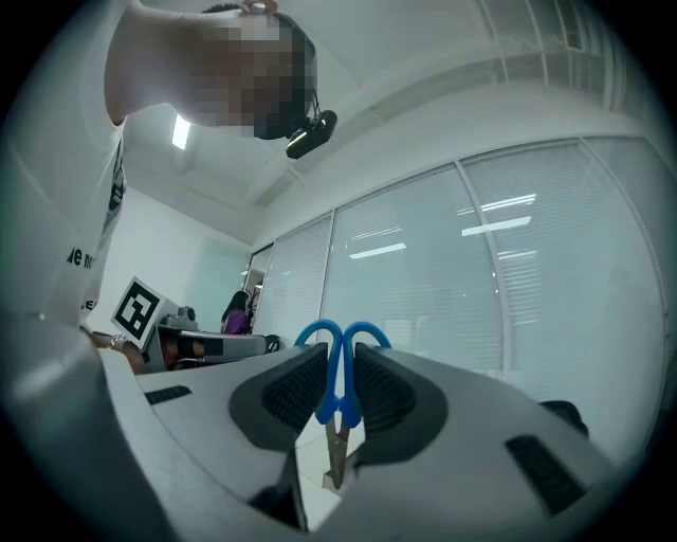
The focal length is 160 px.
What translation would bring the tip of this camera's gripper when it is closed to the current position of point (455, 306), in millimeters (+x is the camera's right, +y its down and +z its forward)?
(527, 114, 508)

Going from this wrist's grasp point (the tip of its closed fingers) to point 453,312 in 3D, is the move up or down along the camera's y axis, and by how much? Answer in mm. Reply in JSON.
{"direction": "down", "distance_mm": 141}

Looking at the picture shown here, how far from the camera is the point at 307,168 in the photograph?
2.15m

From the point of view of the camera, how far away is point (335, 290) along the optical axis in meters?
1.10

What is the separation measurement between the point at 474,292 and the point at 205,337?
857 millimetres

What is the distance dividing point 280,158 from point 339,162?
0.81 meters

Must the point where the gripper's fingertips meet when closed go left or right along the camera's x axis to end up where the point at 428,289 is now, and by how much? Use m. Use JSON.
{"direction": "right", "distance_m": 0.446}

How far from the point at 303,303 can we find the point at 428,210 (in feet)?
3.64

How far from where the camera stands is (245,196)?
2.53m

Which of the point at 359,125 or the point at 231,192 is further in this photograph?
the point at 231,192

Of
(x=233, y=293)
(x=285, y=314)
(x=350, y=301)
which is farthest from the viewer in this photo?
(x=233, y=293)

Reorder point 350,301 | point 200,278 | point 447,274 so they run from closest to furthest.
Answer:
point 447,274, point 350,301, point 200,278

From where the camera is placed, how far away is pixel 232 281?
225.0cm

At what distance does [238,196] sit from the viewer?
97.41 inches

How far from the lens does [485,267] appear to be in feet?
1.87

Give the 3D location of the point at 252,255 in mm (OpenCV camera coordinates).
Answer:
(-1487, -231, 2554)

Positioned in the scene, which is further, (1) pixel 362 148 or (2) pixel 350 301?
(1) pixel 362 148

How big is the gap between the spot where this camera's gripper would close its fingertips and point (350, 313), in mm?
889

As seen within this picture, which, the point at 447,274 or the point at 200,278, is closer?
the point at 447,274

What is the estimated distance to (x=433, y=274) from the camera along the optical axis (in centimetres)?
72.7

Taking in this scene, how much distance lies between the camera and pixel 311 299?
3.981 ft

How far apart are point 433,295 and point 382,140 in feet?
5.08

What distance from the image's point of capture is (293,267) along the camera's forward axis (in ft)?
5.00

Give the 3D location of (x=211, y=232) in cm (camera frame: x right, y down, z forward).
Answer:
(-203.7, -58.6, 212.6)

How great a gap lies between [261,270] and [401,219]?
1.92 meters

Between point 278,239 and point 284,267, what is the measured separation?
0.54 m

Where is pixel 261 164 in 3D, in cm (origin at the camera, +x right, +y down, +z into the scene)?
(-115.2, -156.3, 201.4)
